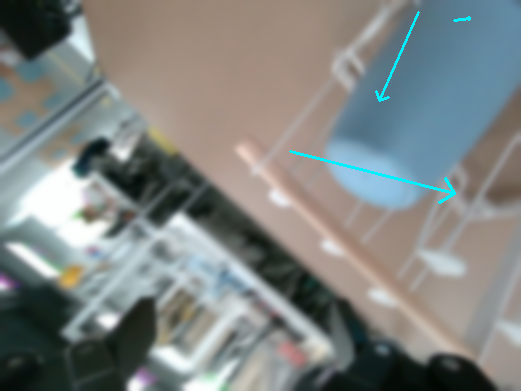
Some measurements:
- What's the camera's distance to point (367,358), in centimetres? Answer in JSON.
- {"answer_cm": 10.2}
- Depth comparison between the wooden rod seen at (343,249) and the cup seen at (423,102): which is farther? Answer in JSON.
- {"answer": "wooden rod"}
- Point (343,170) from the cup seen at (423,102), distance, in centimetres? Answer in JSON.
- {"answer_cm": 4.9}
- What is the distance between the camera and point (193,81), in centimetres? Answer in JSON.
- {"answer_cm": 52.7}
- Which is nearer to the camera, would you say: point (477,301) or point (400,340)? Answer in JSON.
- {"answer": "point (477,301)"}
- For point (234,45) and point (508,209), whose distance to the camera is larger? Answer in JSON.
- {"answer": "point (234,45)"}
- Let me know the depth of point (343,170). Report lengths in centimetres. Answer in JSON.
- {"answer_cm": 16.7}
